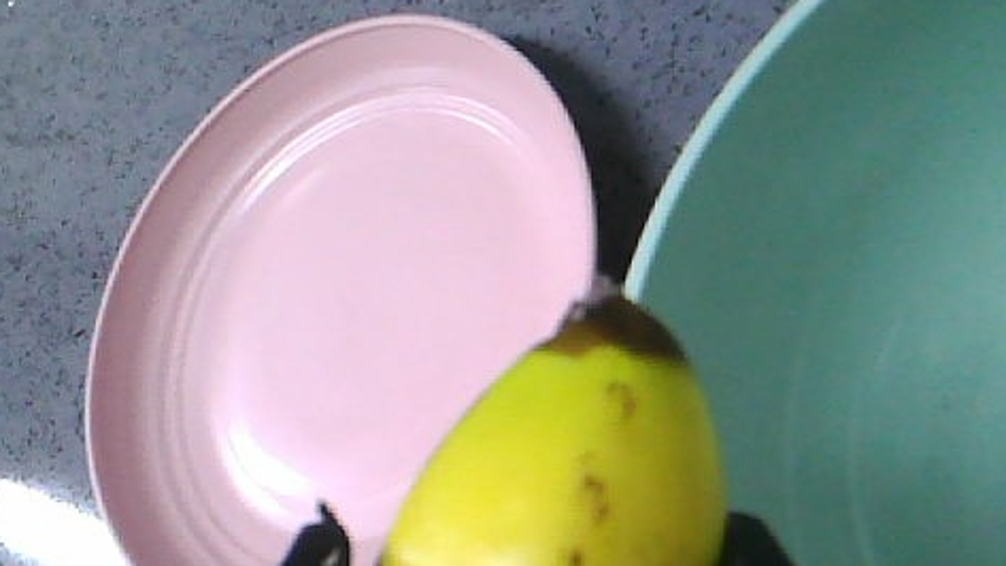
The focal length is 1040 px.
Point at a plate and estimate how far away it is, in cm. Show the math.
Pixel: (366, 235)
Endpoints: (130, 560), (510, 47)
Size in pixels = sqrt((510 - 130)^2 + (560 - 47)^2) = 638 px
Real size: about 19.6 cm
Distance = focal length * real size / size in pixels = 1040 * 19.6 / 638 = 31.9 cm
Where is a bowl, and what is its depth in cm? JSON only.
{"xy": [900, 252], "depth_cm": 21.4}
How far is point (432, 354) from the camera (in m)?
0.32
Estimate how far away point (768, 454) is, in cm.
20.0
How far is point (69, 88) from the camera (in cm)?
49.6
